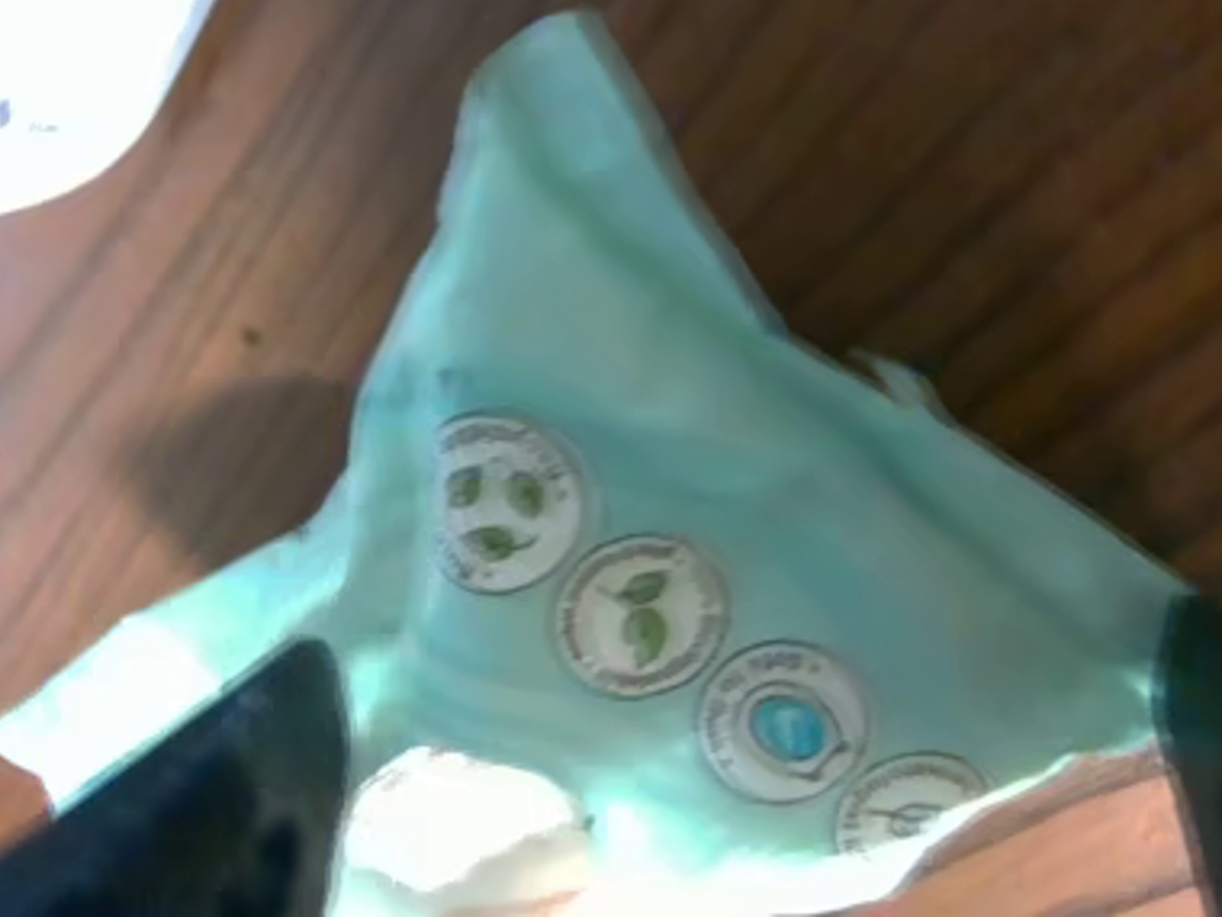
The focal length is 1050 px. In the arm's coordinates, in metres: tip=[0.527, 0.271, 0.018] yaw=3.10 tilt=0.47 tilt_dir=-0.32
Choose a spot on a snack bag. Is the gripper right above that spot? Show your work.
Snack bag: at (725, 625)
Going straight down, the gripper lands at: (724, 716)
Gap right in the picture ≈ 0.001 m
Gap up in the picture ≈ 0.011 m
Picture right, in the arm's axes = (cos(yaw), sin(yaw)) = (cos(3.10), sin(3.10)) = (-0.999, 0.042)
Picture up, in the arm's axes = (-sin(yaw), cos(yaw)) = (-0.042, -0.999)
Move = gap right × picture right + gap up × picture up = 0.001 × (-0.999, 0.042) + 0.011 × (-0.042, -0.999) = (-0.001, -0.011) m
New position = tip + move = (0.527, 0.271) + (-0.001, -0.011) = (0.526, 0.260) m
Distance to move = √((-0.001)² + (-0.011)²) = 0.011 m
Lined up (within 0.02 m)? 0.011 < 0.02, so yes
